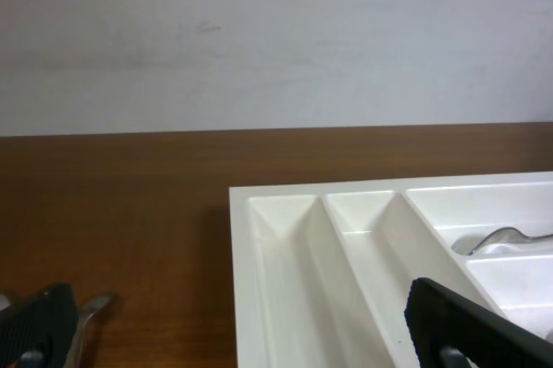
Is the spoon at pixel [508, 234] located on the left relative to the gripper in this image?
No.
Tool tip moves 45 centimeters along its heading. Still short of the spoon at pixel [508, 234] afterwards?
No.
